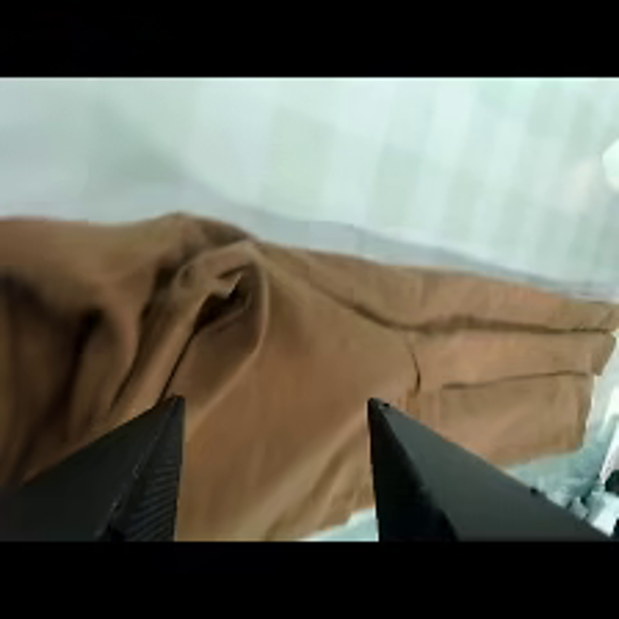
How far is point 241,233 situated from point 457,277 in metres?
0.19

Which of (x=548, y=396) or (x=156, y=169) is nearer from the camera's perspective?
(x=156, y=169)

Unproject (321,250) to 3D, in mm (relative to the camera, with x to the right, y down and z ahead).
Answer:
(16, -32, 305)

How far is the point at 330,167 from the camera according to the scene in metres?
0.29

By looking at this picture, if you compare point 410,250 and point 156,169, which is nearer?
point 156,169

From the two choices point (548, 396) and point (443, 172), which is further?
point (548, 396)

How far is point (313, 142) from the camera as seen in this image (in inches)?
10.98

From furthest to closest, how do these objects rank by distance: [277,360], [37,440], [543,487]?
1. [543,487]
2. [277,360]
3. [37,440]

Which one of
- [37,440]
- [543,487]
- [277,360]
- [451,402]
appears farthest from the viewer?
[543,487]

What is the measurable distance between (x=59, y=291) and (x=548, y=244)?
40.7 cm

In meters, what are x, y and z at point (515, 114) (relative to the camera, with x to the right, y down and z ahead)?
(0.138, -0.125, 0.404)

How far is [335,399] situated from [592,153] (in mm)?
330

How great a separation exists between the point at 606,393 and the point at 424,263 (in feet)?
1.64

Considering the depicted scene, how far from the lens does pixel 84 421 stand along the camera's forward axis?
0.22 m

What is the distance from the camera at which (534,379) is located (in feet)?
1.90

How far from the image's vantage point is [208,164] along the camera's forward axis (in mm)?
241

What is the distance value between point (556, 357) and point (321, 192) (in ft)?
1.29

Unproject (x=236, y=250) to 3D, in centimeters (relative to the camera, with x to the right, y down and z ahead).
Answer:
(-2.0, -2.7, 25.2)

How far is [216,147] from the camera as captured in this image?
24.1 centimetres

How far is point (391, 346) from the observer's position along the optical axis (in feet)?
1.20

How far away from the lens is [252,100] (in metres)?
0.25

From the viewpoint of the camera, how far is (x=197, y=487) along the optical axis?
11.38 inches

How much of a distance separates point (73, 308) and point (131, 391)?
1.50 inches
